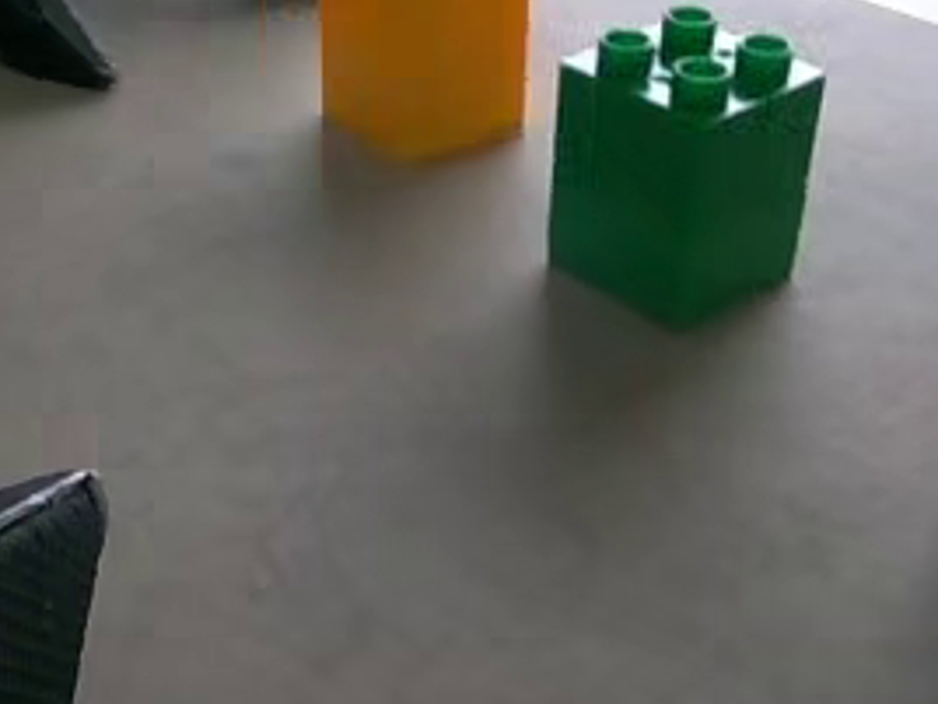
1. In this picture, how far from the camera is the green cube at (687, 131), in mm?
211 mm.
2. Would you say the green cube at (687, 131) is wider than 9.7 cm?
No.
